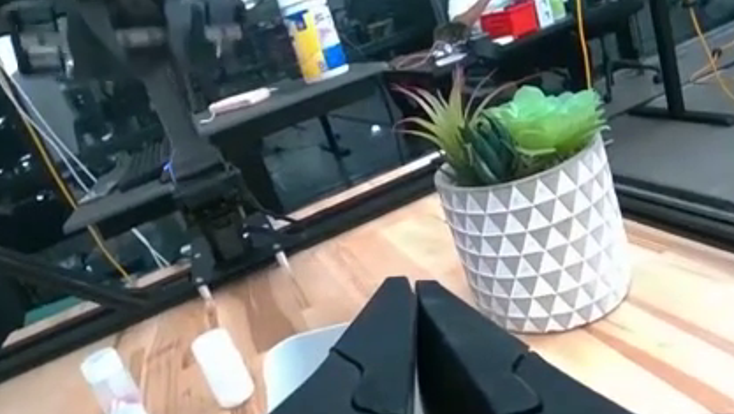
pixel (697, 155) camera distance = 2.73m
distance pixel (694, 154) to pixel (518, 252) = 2.80m
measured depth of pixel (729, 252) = 0.45m
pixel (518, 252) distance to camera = 0.42m
